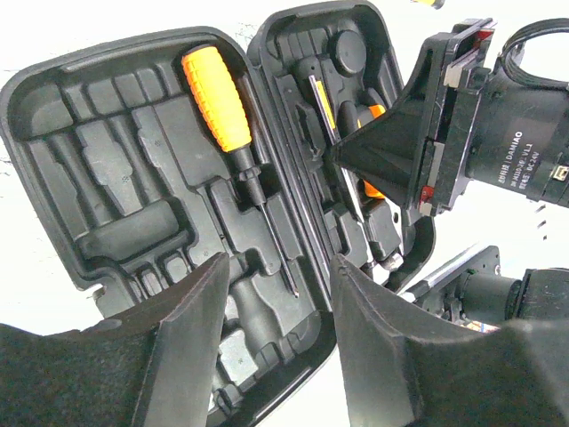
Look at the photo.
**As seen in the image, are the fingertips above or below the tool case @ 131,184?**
Below.

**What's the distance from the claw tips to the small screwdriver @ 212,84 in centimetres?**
12.3 centimetres.

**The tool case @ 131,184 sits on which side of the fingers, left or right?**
Left.

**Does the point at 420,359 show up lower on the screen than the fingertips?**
Yes.

